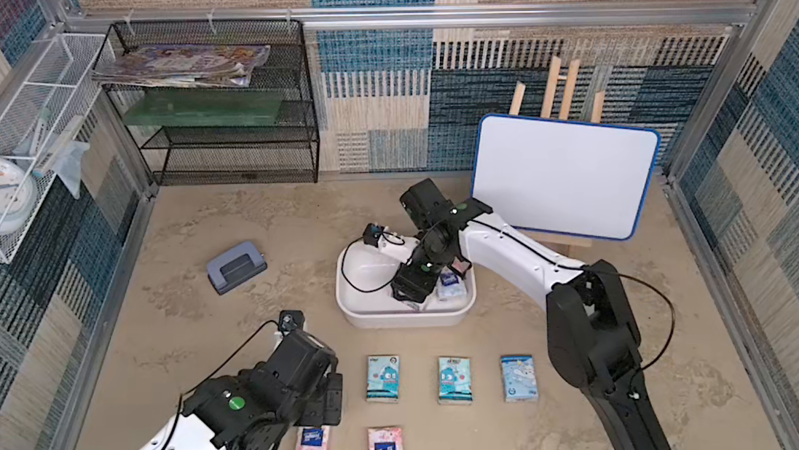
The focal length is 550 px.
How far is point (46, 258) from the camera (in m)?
0.91
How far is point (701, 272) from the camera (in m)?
1.08
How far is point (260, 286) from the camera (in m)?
1.05
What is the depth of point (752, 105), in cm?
100.8
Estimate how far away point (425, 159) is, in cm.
124.0
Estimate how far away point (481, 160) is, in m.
0.98
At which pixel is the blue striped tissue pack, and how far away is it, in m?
(519, 378), 0.904 m
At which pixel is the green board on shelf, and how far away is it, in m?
(148, 106), 1.031 m
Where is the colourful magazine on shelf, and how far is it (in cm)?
(204, 65), 87.2 cm
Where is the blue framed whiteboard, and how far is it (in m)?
(588, 177), 0.949 m
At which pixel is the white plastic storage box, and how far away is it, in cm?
(367, 298), 101.6 cm
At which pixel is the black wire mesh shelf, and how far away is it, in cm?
(219, 101), 108.5 cm
